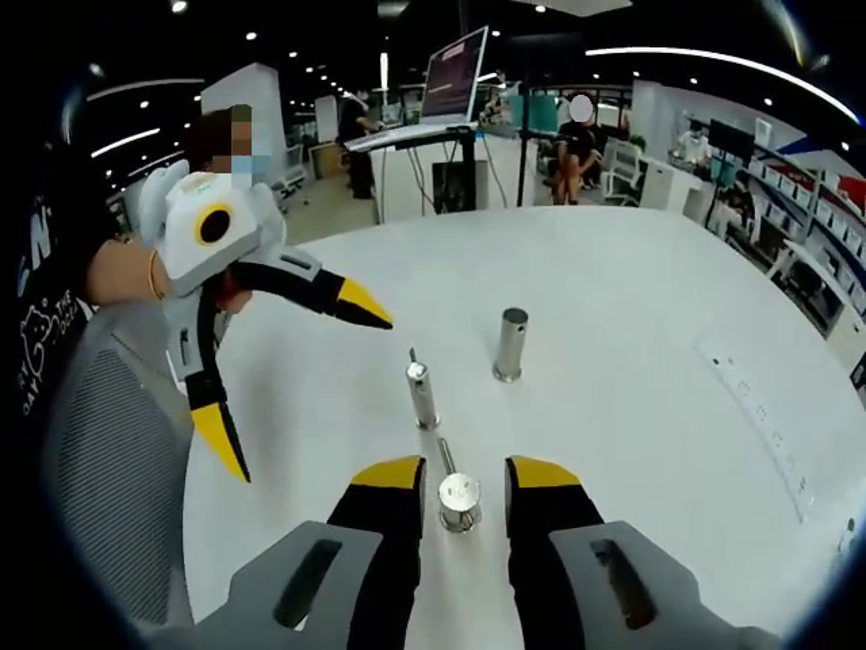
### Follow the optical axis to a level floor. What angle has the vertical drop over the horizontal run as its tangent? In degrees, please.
42

